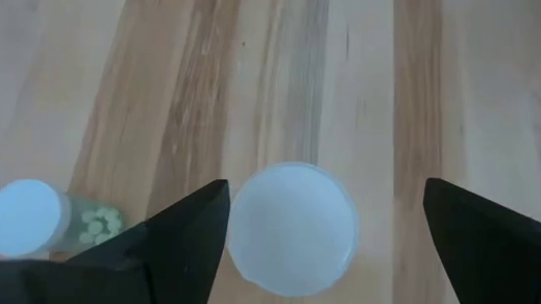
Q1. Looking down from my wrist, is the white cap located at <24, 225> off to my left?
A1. yep

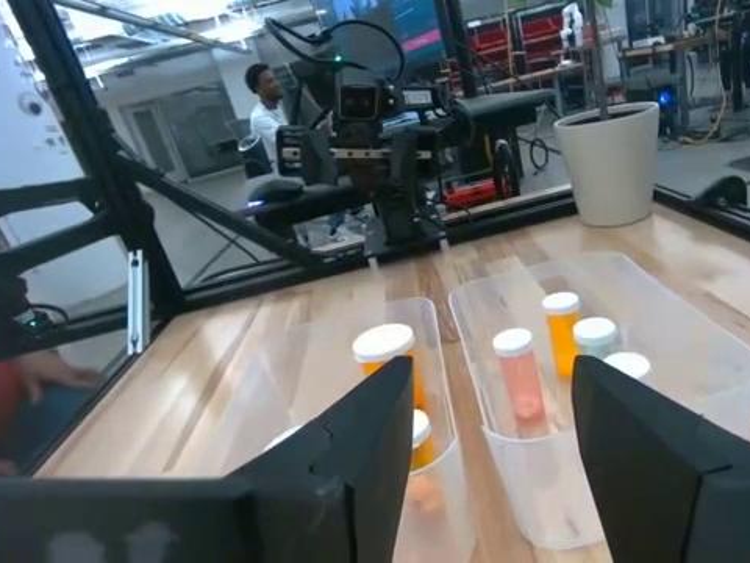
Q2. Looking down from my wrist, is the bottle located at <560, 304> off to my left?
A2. nope

